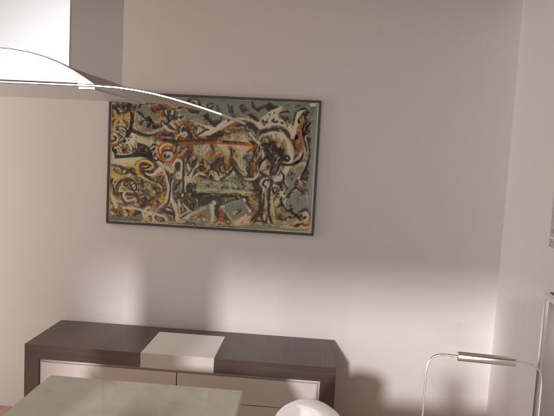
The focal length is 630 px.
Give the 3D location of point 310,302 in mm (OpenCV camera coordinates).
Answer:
(204, 578, 3850)

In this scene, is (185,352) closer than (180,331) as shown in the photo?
Yes

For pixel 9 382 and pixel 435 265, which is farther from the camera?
pixel 9 382

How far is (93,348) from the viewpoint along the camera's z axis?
3.41m

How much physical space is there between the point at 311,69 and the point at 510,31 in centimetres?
114

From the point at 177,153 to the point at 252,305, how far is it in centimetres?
103

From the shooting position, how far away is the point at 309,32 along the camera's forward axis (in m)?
3.71

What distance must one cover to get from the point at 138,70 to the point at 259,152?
0.88m

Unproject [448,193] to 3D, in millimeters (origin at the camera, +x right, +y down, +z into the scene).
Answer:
(1005, -88, 3739)

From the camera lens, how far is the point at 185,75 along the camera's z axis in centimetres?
378

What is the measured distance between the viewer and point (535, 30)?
339cm

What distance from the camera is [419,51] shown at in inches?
145

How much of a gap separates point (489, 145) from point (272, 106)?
128cm

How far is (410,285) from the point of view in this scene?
12.5 feet

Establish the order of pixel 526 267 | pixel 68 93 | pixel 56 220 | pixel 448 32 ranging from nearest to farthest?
1. pixel 68 93
2. pixel 526 267
3. pixel 448 32
4. pixel 56 220

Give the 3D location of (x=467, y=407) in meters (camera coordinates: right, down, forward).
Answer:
(1.15, 1.21, 3.84)

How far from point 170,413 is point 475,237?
2.21 metres

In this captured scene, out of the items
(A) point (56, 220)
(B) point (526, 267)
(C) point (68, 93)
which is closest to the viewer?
(C) point (68, 93)

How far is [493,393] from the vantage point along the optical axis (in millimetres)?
3725

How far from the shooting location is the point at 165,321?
154 inches

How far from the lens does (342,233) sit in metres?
3.80

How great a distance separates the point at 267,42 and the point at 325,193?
95cm

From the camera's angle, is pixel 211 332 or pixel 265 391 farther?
pixel 211 332
